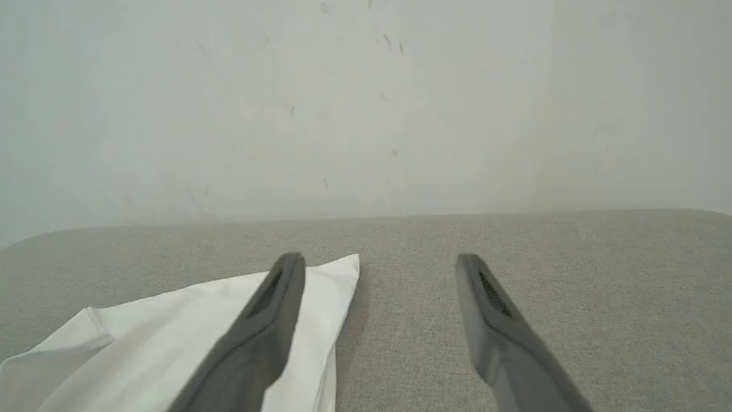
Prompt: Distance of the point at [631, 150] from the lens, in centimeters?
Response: 55.5 centimeters.

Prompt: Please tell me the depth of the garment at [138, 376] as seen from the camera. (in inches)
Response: Somewhere near 12.3 inches.

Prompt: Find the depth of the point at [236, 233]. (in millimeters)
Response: That's 529 millimeters.

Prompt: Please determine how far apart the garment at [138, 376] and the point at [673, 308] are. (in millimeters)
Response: Best guess: 440 millimeters.

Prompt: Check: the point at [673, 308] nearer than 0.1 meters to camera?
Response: No

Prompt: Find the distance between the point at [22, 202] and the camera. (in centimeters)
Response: I'd estimate 83.8 centimeters.

